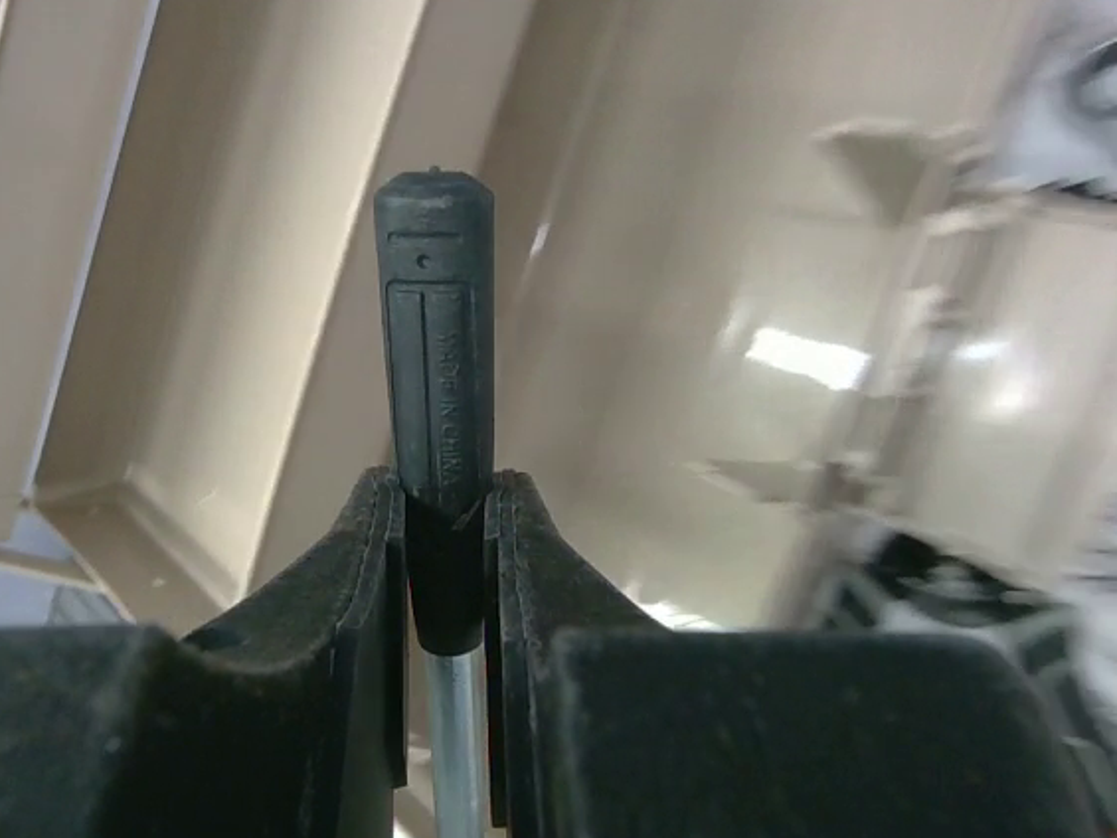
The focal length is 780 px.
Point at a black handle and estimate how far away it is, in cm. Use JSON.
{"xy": [433, 214], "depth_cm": 10.0}
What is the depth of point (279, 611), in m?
0.081
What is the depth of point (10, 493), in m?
0.306
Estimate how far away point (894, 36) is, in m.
0.300
